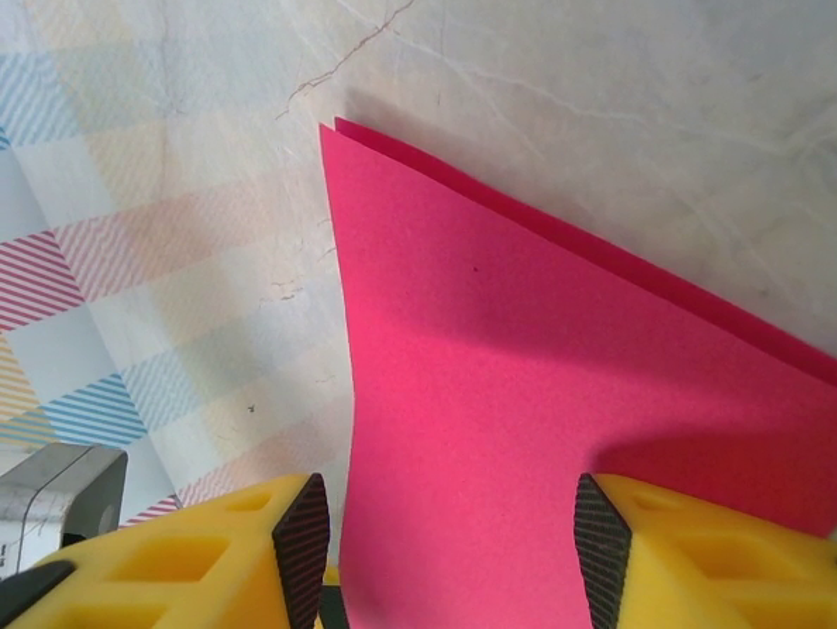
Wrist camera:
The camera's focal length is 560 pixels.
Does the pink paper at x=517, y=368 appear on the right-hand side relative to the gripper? yep
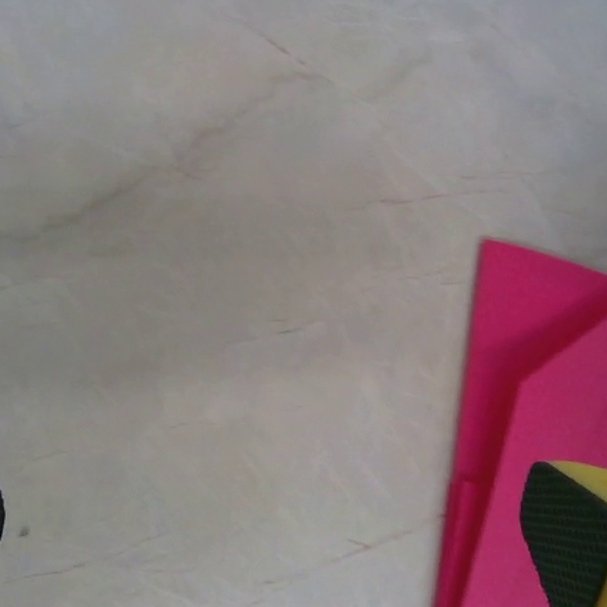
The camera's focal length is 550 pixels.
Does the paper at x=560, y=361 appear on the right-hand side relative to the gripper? yep
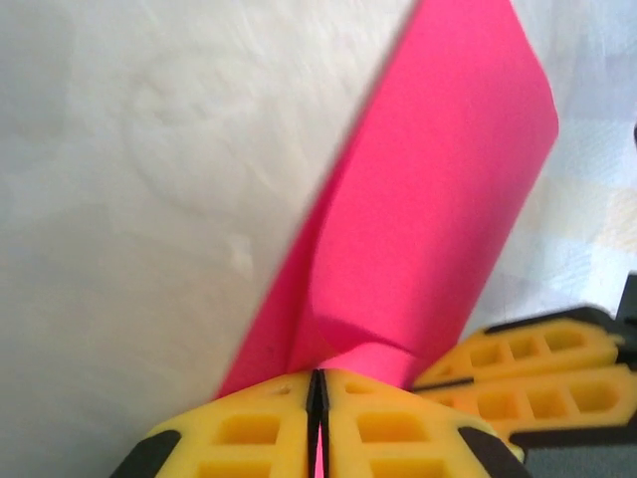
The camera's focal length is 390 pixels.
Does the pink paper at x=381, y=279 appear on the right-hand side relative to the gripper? yep
